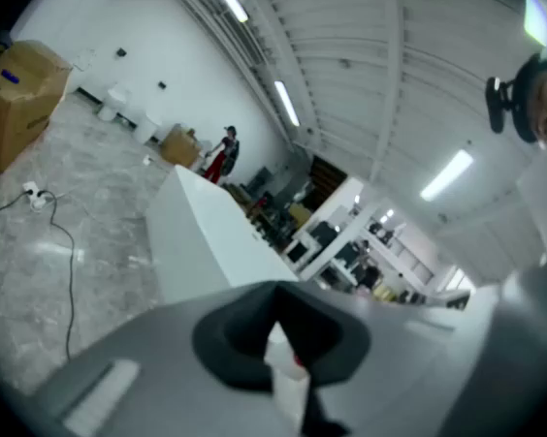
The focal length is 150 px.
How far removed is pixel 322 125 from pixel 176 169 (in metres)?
3.270

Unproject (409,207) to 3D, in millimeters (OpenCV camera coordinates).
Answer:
(3021, -192, 2512)

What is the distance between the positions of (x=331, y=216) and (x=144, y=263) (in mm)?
4223

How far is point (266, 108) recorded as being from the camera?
10.913 ft

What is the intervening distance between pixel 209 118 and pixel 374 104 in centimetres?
339.1

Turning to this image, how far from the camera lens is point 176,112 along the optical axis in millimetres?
2321

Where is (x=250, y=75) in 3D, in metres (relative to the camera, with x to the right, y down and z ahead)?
(-0.515, -3.100, 2.309)

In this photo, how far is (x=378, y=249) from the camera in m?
3.714

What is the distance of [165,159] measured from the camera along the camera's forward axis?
230.9cm

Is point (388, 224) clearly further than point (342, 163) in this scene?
Yes

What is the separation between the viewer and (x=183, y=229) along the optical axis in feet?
2.562

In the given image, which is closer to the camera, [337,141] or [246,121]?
[337,141]

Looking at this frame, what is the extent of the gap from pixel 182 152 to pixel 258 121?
7.873ft

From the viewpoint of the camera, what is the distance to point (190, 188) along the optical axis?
985mm

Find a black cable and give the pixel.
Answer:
(70, 279)

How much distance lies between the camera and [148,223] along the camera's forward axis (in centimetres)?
103.6

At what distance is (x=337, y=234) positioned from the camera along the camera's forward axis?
3244 mm

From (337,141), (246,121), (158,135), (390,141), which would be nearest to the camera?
(390,141)
